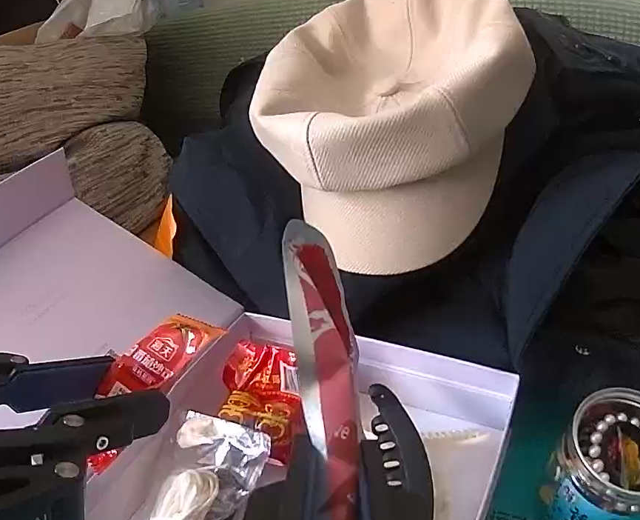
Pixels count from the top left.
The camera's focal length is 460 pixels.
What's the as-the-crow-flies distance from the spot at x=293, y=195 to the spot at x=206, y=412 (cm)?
Approximately 16.8 cm.

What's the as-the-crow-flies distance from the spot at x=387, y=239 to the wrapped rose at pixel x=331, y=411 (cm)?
Approximately 16.5 cm.

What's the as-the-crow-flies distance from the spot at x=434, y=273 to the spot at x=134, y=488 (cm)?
Approximately 25.2 cm.

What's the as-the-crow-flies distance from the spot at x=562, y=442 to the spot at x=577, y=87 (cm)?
Approximately 21.3 cm.

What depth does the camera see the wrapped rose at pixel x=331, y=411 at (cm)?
Approximately 11.1 cm.

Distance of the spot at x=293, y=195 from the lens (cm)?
Approximately 32.5 cm.

